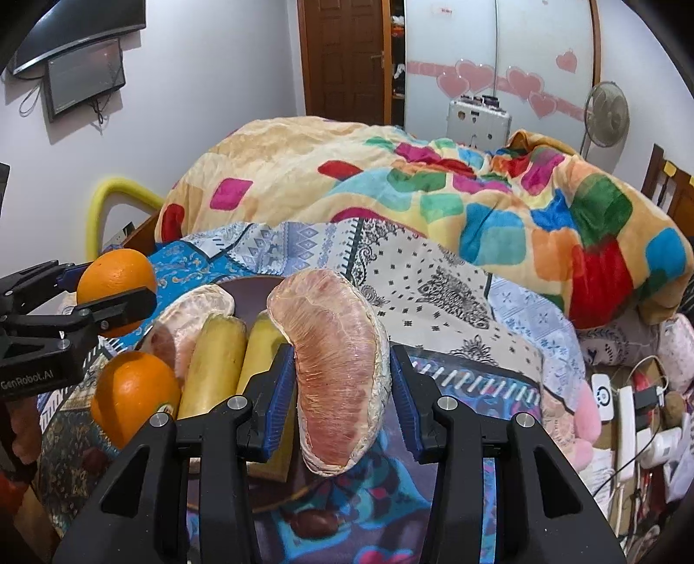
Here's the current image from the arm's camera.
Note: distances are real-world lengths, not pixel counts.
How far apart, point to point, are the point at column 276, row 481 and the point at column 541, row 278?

The segment joining the point at column 276, row 481 and the point at column 541, row 278 has a length of 415 millimetres.

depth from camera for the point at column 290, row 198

The camera is separated from the point at column 290, row 198 by 458 millimetres.

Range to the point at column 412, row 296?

Looking through the camera, the point at column 412, row 296 is about 285 millimetres away.

